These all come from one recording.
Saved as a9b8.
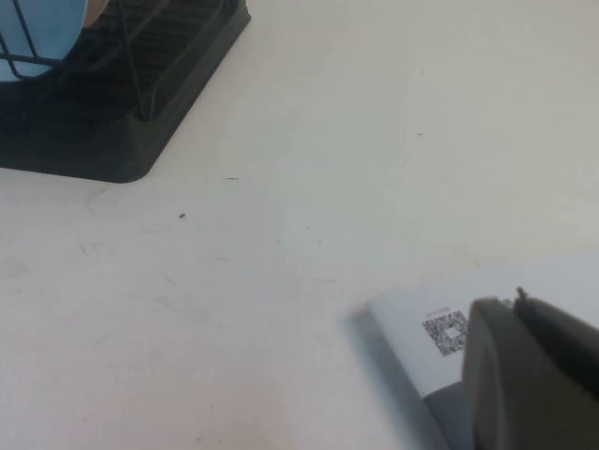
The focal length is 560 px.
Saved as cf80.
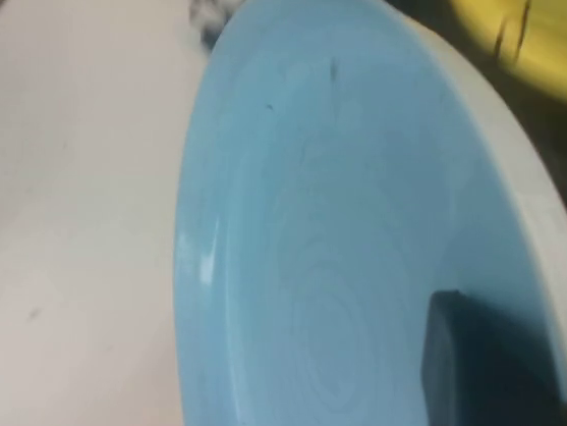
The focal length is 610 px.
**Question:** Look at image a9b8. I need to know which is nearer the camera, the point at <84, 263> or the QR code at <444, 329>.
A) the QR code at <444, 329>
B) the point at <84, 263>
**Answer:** A

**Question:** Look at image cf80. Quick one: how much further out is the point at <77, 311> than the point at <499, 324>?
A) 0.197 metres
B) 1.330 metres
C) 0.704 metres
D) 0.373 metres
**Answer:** D

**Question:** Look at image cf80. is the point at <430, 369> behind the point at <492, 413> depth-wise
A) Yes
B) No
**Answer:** A

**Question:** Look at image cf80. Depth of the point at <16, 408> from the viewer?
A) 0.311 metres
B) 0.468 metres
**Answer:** B

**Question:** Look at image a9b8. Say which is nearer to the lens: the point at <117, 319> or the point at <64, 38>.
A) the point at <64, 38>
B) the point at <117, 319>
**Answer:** B

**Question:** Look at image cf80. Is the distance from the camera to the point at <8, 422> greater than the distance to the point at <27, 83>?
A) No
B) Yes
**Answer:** A

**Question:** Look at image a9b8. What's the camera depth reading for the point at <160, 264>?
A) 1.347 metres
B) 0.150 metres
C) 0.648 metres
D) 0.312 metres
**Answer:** D

